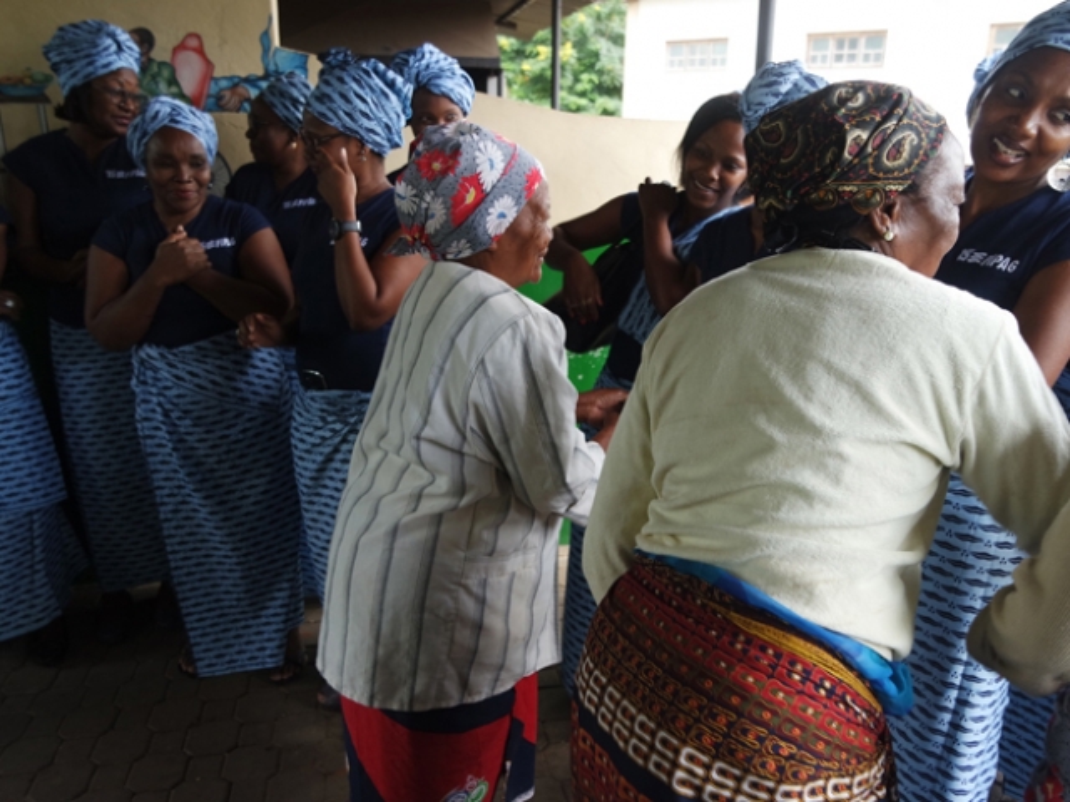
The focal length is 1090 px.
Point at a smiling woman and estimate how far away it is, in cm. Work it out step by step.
Position in the image: (206, 393)
Edges: (161, 97), (251, 669)
Span in pixels = √((251 − 161)² + (669 − 97)²) = 579 px
True span ≈ 157.0 cm
Depth = focal length × true span ÷ span in pixels = 1090 × 157.0 ÷ 579 = 295.6 cm
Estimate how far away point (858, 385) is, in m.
1.505
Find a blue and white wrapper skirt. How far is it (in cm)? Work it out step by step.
Position in the image: (224, 497)
Edges: (201, 343), (248, 670)
Span in pixels = √((248 − 201)² + (670 − 343)²) = 330 px
True span ≈ 93.3 cm
Depth = focal length × true span ÷ span in pixels = 1090 × 93.3 ÷ 330 = 308.2 cm
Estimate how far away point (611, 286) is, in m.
2.766
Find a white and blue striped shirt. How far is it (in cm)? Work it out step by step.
Position in the image: (457, 500)
Edges: (417, 707), (497, 279)
Span in pixels = √((497 − 417)² + (707 − 279)²) = 435 px
True span ≈ 77.4 cm
Depth = focal length × true span ÷ span in pixels = 1090 × 77.4 ÷ 435 = 193.9 cm
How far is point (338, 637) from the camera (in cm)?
199.9
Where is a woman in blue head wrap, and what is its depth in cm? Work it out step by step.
Position in the image: (341, 284)
Edges: (321, 695), (361, 64)
Span in pixels = √((361 − 321)² + (695 − 64)²) = 632 px
True span ≈ 150.3 cm
Depth = focal length × true span ÷ span in pixels = 1090 × 150.3 ÷ 632 = 259.2 cm
